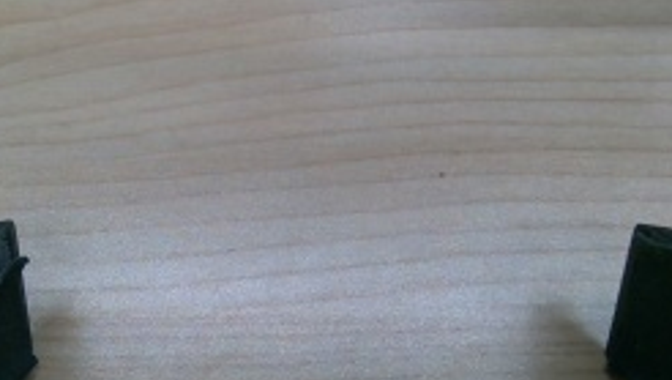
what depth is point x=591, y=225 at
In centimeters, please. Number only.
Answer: 11.3
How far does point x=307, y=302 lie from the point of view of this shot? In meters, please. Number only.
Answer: 0.100
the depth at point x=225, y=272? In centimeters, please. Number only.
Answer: 10.1
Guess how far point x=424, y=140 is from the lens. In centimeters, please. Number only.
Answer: 11.8
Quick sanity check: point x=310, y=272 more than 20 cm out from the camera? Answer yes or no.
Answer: no
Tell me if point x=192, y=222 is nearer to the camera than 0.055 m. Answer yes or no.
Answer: no
